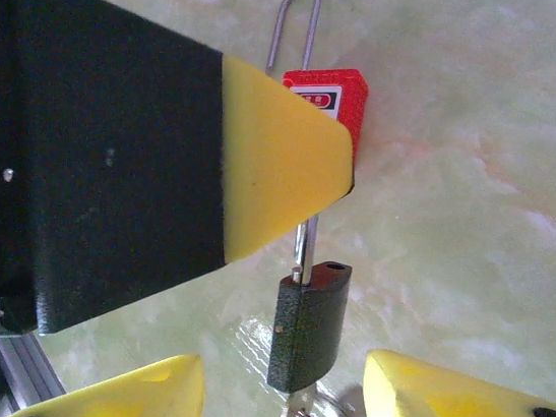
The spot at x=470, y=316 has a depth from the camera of 16.1 cm.
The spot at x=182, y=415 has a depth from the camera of 7.1 cm.
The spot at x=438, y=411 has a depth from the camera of 6.7 cm.
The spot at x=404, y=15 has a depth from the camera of 19.3 cm.
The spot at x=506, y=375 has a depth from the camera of 15.2 cm.
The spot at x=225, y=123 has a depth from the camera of 6.5 cm.
